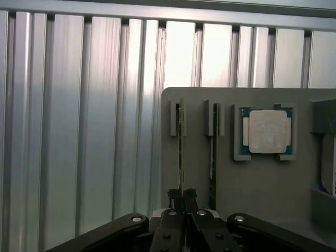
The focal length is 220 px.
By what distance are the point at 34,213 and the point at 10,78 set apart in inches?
5.93

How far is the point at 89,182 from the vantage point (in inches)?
9.27

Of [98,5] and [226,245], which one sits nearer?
[226,245]

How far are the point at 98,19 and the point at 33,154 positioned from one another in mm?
161

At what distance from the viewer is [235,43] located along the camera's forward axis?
0.783ft

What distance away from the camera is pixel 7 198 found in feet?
0.772

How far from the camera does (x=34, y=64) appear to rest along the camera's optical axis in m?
0.235

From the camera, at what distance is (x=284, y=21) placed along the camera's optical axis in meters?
0.236

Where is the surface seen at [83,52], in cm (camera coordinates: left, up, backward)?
(9.2, 7.9, -23.7)

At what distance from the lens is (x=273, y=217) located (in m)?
0.230

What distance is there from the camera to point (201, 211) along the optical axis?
115 millimetres

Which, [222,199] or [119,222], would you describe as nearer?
[119,222]

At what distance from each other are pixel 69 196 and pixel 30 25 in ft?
0.624

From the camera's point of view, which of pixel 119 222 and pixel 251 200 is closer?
pixel 119 222

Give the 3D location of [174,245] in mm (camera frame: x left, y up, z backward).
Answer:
(-2, -43, -78)

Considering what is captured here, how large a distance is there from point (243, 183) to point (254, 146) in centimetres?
4.2

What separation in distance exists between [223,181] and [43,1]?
10.63 inches

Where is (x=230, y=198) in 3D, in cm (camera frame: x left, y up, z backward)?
(-6.6, -7.6, -22.8)

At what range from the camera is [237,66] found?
0.779ft

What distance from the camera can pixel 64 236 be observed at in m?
0.235

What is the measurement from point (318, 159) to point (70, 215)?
0.897 ft
